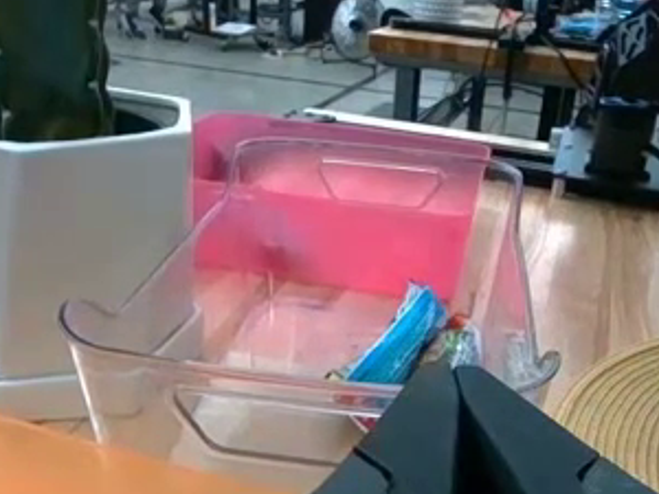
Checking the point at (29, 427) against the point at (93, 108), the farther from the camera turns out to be the point at (93, 108).
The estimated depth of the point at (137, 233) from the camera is 0.343 metres.
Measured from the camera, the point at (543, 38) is 1.506 metres away.
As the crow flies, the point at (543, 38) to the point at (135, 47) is 3.442 metres.
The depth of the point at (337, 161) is 0.550 metres.
